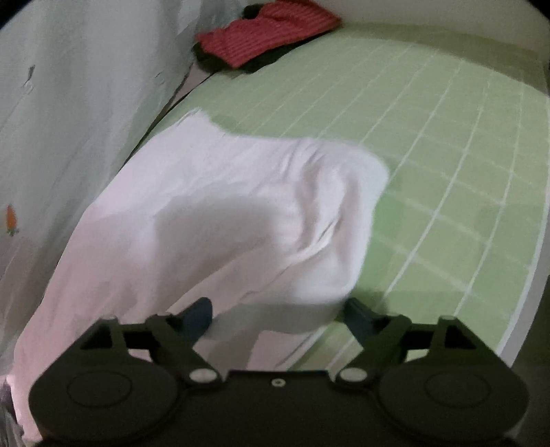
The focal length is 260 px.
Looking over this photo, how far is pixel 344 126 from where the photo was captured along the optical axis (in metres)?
0.242

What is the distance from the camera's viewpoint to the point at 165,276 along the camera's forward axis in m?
0.225

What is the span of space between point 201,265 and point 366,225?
0.445 feet

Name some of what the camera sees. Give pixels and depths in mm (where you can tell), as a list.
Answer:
- red striped garment (268, 31): 438 mm
- green grid mat (429, 144): 188 mm
- pink garment (220, 213): 226 mm
- white printed sheet (69, 102)

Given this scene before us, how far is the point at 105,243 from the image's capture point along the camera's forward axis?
0.323m

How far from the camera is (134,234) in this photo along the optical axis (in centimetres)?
28.7

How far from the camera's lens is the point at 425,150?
18.7cm

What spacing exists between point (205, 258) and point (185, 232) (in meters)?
0.046

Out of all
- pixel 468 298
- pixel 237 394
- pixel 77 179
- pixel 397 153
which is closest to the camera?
pixel 237 394

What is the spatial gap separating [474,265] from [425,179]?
0.260 feet

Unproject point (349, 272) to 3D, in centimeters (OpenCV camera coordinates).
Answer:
(4.2, 2.0, 15.4)

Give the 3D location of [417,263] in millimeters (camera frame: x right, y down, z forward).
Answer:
(90, 15, 152)

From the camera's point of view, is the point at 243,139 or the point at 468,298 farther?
the point at 243,139

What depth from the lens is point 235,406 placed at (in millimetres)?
46

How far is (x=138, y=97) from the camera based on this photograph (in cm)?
47.0

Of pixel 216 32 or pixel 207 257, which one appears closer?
pixel 207 257

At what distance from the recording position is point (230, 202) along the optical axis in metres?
0.227

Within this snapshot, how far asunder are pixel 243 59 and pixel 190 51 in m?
0.203
